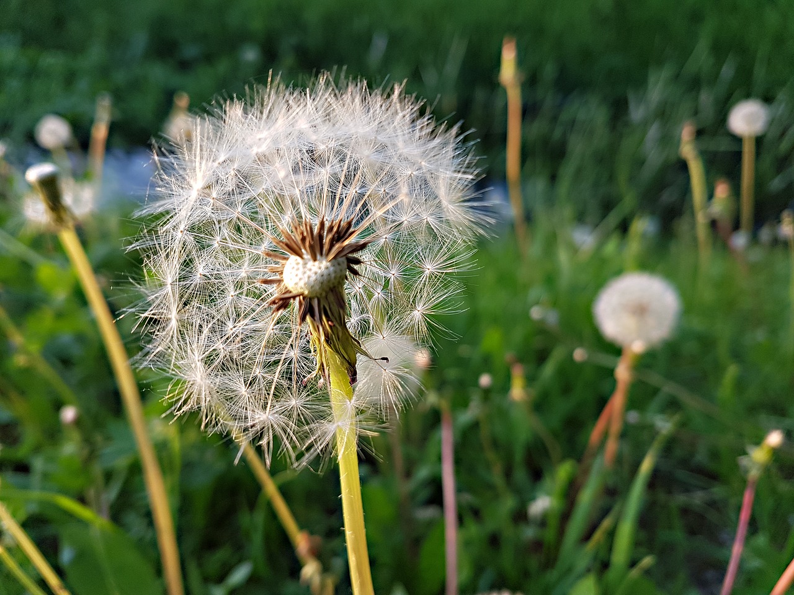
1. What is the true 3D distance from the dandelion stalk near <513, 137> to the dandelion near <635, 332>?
17.2 centimeters.
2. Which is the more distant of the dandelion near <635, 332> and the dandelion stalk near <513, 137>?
The dandelion stalk.
